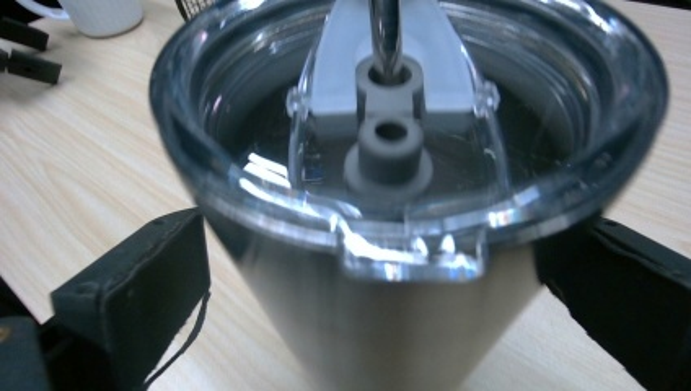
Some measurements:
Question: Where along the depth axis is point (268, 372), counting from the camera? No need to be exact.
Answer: I'd estimate 18 cm.

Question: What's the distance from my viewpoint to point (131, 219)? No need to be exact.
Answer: I'd say 25 cm.

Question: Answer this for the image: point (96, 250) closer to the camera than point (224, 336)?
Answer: no

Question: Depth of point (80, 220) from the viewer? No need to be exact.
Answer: Roughly 26 cm from the viewpoint.

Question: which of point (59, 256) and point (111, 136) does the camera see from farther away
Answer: Looks like point (111, 136).

